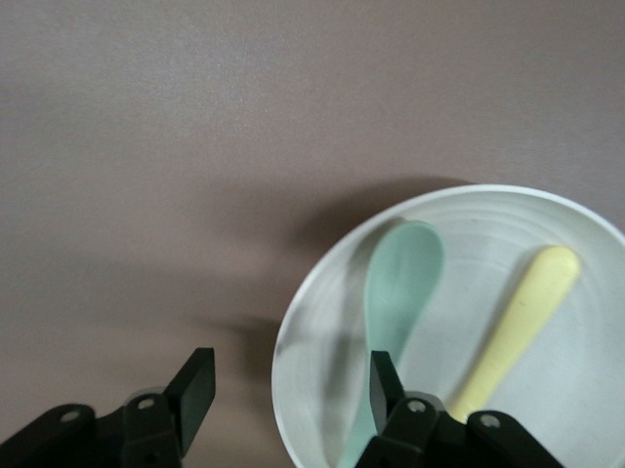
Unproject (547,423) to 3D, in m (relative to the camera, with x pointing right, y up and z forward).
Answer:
(0.135, -0.108, 0.219)

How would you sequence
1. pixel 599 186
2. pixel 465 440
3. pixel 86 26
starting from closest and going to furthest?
1. pixel 465 440
2. pixel 86 26
3. pixel 599 186

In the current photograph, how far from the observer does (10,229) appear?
0.186 metres

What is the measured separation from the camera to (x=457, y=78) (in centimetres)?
18.2

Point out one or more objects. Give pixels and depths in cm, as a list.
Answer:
- spoon [400,283]: 19.0 cm

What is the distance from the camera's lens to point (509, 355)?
20.2 centimetres

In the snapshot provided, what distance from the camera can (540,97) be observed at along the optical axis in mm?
185

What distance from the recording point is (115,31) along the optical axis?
170 mm

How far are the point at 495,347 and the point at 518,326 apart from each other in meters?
0.017

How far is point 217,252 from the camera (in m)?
0.193

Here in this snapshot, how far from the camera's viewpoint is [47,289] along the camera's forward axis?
193 millimetres

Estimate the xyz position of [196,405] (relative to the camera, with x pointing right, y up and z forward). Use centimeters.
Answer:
(-4.3, -6.0, 13.5)

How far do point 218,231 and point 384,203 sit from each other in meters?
0.085

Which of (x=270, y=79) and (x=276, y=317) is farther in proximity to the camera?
(x=276, y=317)

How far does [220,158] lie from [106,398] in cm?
14.6

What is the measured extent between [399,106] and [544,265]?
110 millimetres

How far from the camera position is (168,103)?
178mm
